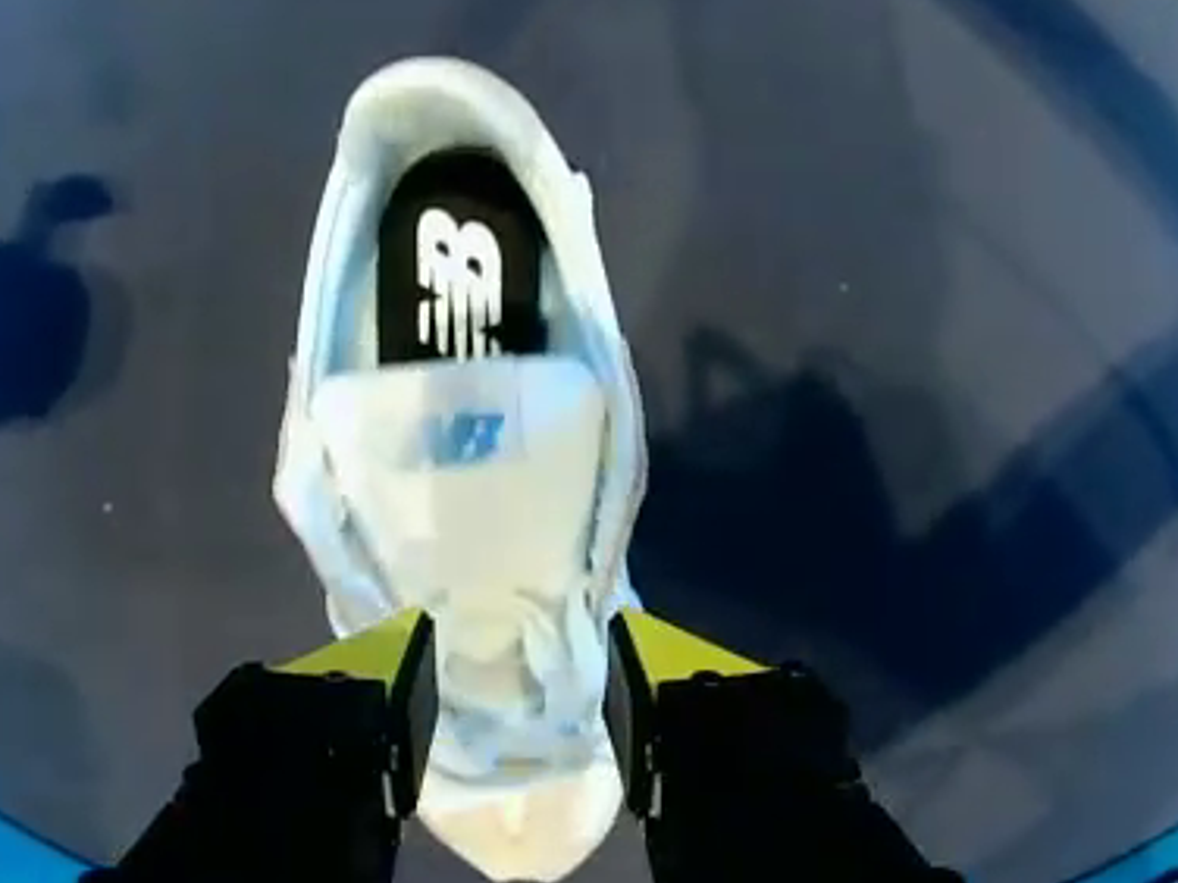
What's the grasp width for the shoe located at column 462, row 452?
about 10.0 centimetres

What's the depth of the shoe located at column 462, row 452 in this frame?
about 17.0 centimetres

